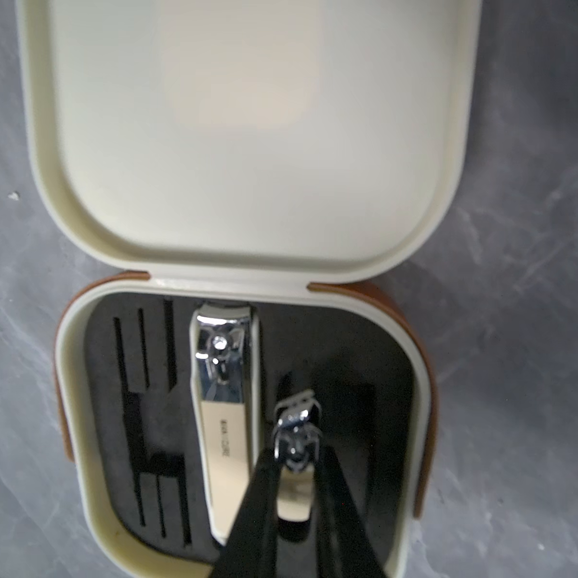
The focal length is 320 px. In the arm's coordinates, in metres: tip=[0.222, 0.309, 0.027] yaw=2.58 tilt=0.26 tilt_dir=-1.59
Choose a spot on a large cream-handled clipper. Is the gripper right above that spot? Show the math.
Large cream-handled clipper: pixel (223, 400)
Going straight down, the gripper lands at: (281, 469)
Gap right in the picture ≈ -0.017 m
Gap up in the picture ≈ 0.019 m
Picture right, in the arm's axes = (cos(yaw), sin(yaw)) = (cos(2.58), sin(2.58)) = (-0.846, 0.533)
Picture up, in the arm's axes = (-sin(yaw), cos(yaw)) = (-0.533, -0.846)
Move = gap right * picture right + gap up * picture up = -0.017 * (-0.846, 0.533) + 0.019 * (-0.533, -0.846) = (0.004, -0.025) m
Target = tip + move = (0.222, 0.309) + (0.004, -0.025) = (0.226, 0.284) m
Distance to move = sqrt(0.004^2 + (-0.025)^2) = 0.025 m
Lined up (within 0.02 m)? 0.025 >= 0.02, so no
